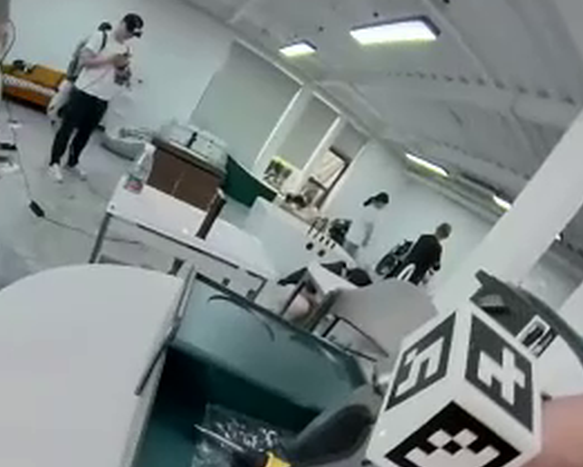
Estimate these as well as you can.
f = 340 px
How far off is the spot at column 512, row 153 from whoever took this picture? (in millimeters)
3917 mm from the camera.

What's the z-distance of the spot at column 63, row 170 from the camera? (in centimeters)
About 325.4 cm.

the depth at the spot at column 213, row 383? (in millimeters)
271 mm from the camera.

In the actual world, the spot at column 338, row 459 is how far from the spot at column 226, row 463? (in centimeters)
About 10.0 cm apart.

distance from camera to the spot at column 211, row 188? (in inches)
Close to 137.0 in.

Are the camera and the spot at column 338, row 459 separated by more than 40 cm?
no

